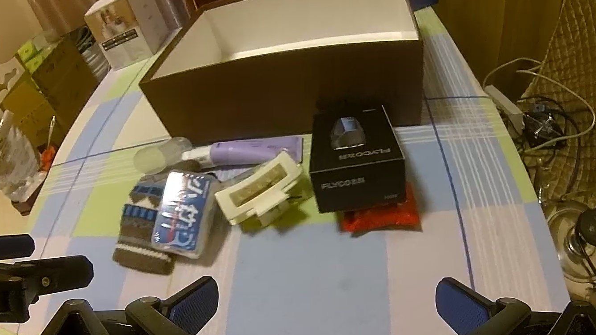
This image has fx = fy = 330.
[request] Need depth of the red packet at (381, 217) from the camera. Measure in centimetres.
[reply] 30.2 centimetres
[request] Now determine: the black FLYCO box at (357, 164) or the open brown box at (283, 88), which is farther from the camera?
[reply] the open brown box
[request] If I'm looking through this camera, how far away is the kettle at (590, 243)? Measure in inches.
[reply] 14.0 inches
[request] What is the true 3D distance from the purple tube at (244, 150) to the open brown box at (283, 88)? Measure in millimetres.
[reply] 89 millimetres
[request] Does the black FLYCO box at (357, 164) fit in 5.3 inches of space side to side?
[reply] yes
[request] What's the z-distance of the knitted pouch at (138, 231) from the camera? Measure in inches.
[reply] 13.0 inches
